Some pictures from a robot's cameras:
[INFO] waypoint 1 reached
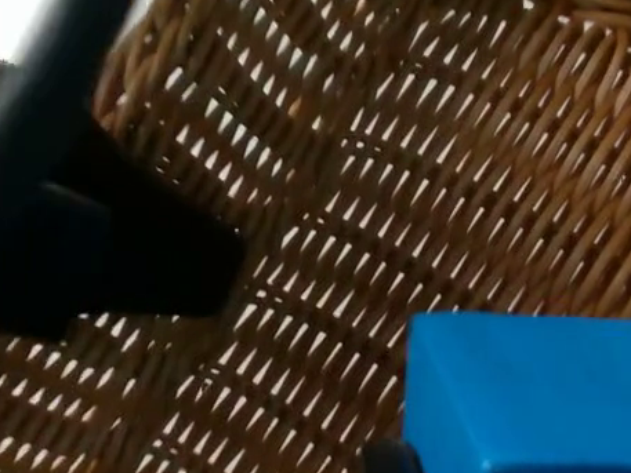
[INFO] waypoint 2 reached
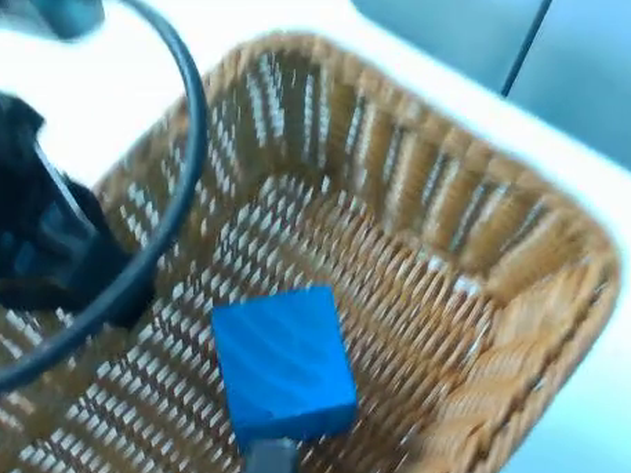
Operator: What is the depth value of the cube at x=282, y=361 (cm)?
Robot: 39
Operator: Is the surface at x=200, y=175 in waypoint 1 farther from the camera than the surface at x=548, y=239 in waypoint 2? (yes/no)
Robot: no
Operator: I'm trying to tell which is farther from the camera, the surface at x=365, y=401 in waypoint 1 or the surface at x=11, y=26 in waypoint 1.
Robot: surface at x=11, y=26 in waypoint 1
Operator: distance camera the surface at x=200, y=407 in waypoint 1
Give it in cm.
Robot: 23
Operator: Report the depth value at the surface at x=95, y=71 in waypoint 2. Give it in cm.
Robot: 56
